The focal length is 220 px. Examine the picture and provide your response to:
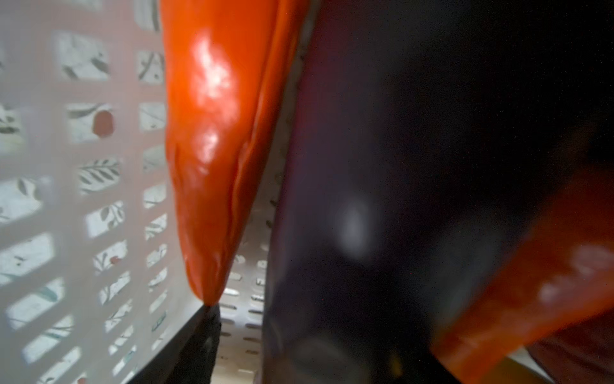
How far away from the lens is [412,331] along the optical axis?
71 mm

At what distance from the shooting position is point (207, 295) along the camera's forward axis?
0.083 metres

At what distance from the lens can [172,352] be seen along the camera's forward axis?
0.064m

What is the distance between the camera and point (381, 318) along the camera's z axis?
0.071 m

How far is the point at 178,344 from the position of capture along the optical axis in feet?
0.221

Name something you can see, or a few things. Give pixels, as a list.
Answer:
- eggplant (365,159)

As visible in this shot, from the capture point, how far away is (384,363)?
0.235 feet

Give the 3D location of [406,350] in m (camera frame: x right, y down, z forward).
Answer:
(0.034, 0.047, 0.066)

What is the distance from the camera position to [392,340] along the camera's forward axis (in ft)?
0.228

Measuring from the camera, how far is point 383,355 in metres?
0.072
